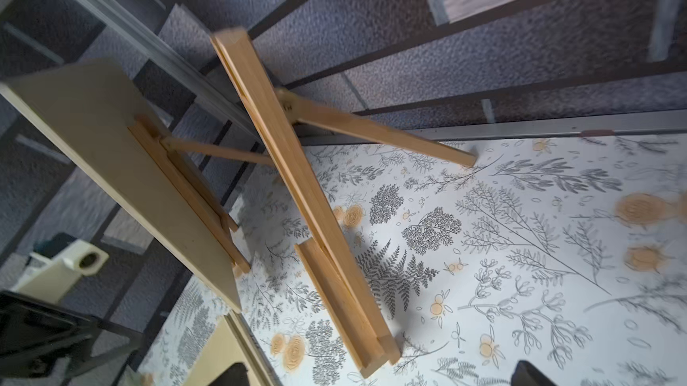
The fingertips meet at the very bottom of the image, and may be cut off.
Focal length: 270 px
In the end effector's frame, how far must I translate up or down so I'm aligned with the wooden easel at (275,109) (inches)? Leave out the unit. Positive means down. -3.0
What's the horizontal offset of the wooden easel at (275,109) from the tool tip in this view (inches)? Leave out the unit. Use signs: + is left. 2.4
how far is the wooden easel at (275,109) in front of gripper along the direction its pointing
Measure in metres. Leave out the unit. 0.100
